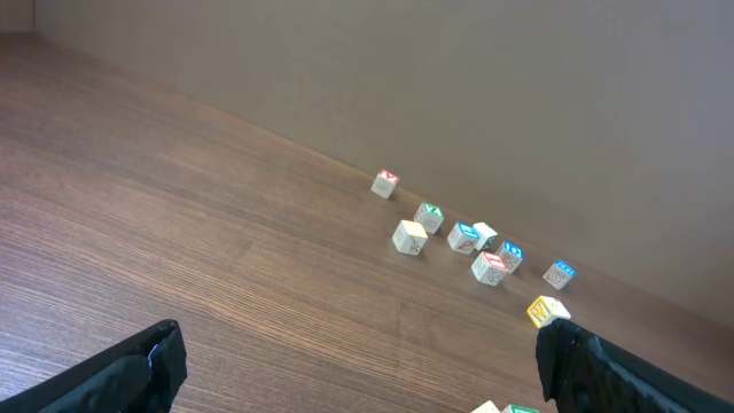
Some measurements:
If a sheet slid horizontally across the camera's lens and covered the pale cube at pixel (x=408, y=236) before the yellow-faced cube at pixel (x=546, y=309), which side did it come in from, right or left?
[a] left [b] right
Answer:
a
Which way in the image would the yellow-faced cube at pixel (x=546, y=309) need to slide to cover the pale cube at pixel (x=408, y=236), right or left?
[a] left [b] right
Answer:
a
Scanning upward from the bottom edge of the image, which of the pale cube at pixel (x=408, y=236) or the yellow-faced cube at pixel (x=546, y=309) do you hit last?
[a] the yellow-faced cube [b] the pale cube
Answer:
b
